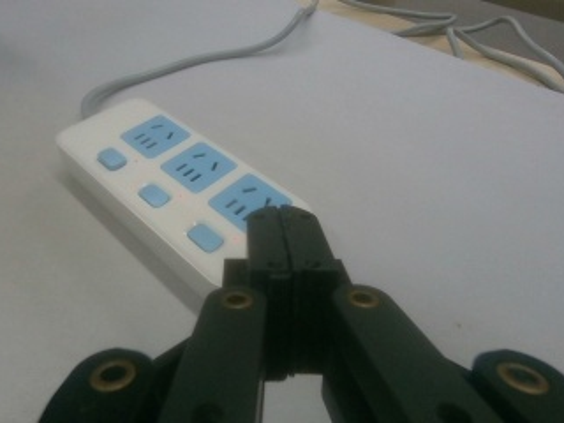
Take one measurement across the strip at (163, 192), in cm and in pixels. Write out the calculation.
Physical size ≈ 7.2 cm
Opposite edges: (129, 228), (211, 143)
Apparent size = √((211 − 129)² + (228 − 143)²) = 118 px
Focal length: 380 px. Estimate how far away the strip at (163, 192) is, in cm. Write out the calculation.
Distance from the camera = focal length × physical size ÷ apparent size = 380 × 7.2 ÷ 118 = 23.2 cm
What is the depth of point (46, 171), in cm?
26.8
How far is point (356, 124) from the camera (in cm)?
30.6
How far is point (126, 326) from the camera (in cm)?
19.4
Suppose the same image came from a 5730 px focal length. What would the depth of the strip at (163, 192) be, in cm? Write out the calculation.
Distance from the camera = focal length × physical size ÷ apparent size = 5730 × 7.2 ÷ 118 = 349.6 cm
